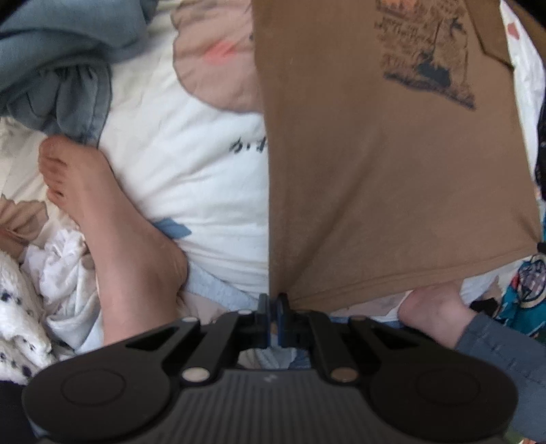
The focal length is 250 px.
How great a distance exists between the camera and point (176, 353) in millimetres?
65

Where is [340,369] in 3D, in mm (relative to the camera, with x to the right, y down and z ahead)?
(18, 34, 57)

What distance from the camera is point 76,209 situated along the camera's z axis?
203mm

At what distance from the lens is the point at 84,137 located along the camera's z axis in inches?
8.12

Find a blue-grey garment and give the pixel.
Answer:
(58, 58)

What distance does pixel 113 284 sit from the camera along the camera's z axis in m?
0.181

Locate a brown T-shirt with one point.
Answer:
[392, 178]

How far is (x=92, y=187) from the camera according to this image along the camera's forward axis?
0.198 meters

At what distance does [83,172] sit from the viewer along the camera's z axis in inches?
7.82

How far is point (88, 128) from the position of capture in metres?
0.203

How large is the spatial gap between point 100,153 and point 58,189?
2.66 inches

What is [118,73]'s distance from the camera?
0.625ft

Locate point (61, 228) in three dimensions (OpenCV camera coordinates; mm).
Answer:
(-251, -12, 225)
